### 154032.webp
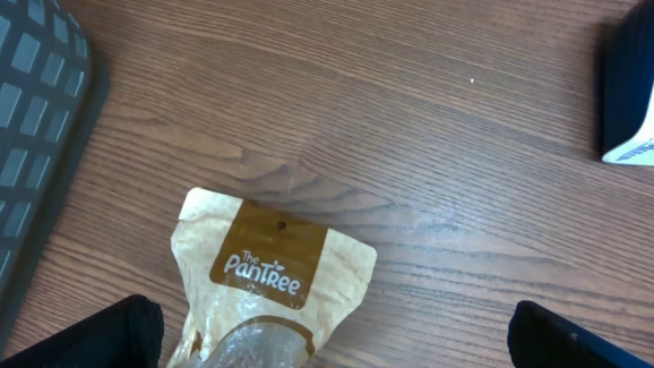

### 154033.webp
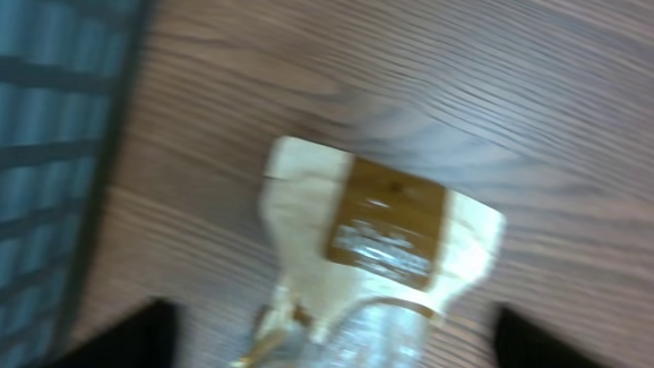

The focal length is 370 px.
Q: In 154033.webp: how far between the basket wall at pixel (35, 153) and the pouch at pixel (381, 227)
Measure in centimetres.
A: 17.5 cm
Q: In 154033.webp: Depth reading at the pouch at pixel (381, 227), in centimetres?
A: 21.3 cm
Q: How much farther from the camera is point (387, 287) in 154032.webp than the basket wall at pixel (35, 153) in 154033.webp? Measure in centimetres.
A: 12.2 cm
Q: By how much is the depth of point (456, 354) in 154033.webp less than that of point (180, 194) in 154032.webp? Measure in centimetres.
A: 4.9 cm
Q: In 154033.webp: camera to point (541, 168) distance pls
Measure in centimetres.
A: 24.0 cm
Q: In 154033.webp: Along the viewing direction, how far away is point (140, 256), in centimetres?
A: 26.9 cm
